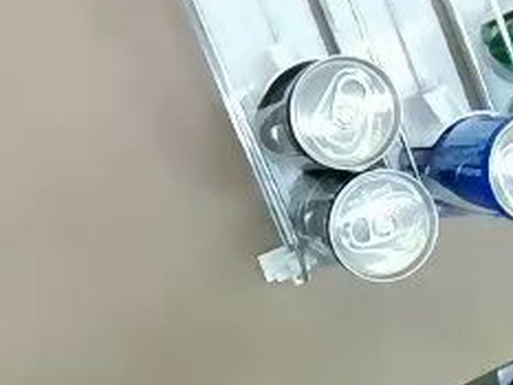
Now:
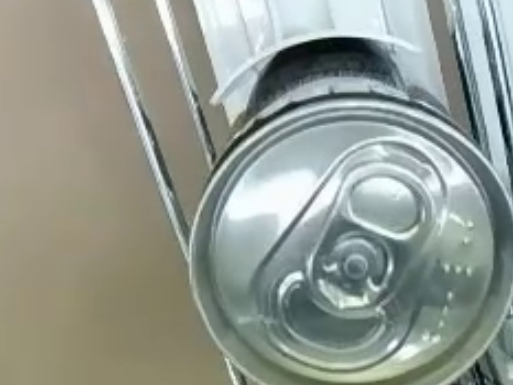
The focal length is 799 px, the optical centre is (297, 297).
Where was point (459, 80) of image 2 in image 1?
hidden
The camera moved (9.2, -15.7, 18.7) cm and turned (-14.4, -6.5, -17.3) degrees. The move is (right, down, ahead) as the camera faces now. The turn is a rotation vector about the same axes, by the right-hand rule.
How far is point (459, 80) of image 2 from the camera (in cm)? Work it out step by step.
Same point in image 1: hidden, so can't triangulate
Depth by eye ≈ 22.5 cm
